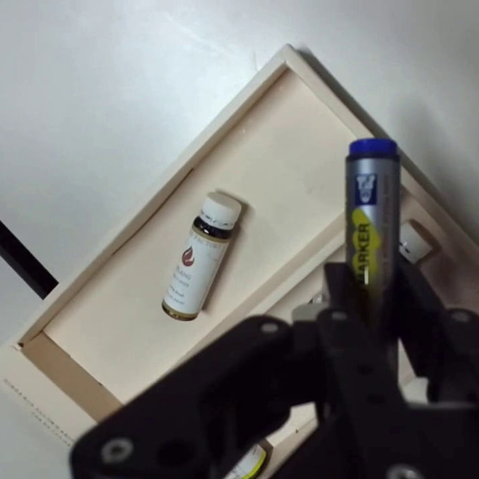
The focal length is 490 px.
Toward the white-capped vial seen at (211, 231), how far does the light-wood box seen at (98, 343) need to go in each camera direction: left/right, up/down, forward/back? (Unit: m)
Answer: right 0.086 metres; up 0.075 metres; back 0.058 metres
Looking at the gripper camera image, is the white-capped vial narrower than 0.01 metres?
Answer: no
